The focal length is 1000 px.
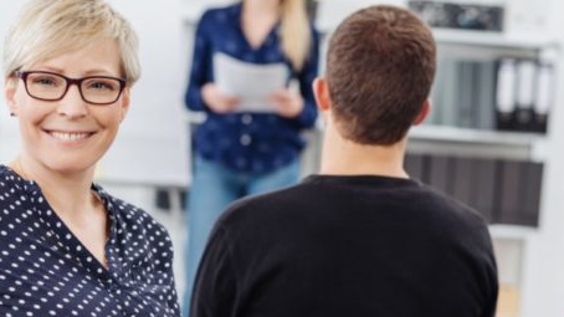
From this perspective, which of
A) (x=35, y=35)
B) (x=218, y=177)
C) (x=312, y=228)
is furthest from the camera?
(x=218, y=177)

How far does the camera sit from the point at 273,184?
377 centimetres

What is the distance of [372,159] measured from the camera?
194 cm

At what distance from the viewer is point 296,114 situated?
3.70 m

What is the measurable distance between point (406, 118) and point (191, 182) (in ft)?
6.86

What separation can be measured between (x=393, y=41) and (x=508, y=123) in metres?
2.34

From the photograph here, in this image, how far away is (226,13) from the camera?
3.82 meters

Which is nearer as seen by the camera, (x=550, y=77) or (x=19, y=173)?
(x=19, y=173)

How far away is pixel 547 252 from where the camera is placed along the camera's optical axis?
456 cm

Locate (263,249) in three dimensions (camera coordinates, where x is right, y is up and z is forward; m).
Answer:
(-0.03, -0.17, 1.84)

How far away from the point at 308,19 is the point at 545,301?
69.0 inches

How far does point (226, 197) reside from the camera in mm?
3792

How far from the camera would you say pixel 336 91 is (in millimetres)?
1963

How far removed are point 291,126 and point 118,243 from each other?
2.32 m

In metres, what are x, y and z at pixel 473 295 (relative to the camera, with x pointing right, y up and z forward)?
(0.37, -0.26, 1.91)

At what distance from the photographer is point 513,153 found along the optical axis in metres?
4.46

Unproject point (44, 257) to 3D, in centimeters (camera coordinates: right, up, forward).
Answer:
(-32, -13, 134)

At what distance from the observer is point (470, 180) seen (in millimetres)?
4183

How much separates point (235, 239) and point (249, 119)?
75.0 inches

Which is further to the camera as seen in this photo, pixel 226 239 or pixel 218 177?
pixel 218 177

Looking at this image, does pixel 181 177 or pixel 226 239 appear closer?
pixel 226 239

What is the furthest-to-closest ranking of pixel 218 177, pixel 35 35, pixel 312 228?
1. pixel 218 177
2. pixel 312 228
3. pixel 35 35

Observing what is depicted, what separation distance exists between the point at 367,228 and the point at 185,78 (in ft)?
7.93
